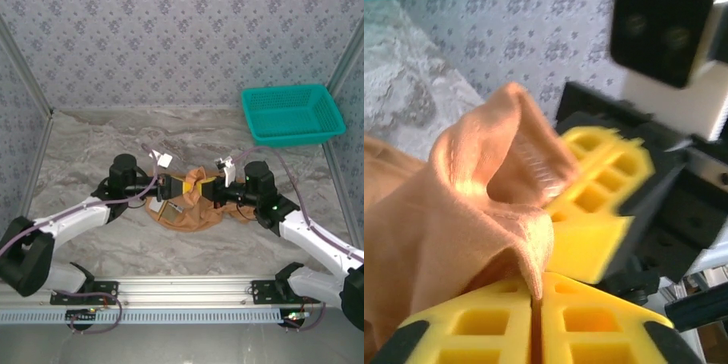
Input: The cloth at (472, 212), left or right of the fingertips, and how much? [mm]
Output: Roughly 17 mm left for the cloth at (472, 212).
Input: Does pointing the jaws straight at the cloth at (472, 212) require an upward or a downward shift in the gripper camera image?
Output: Up, as the camera sees it.
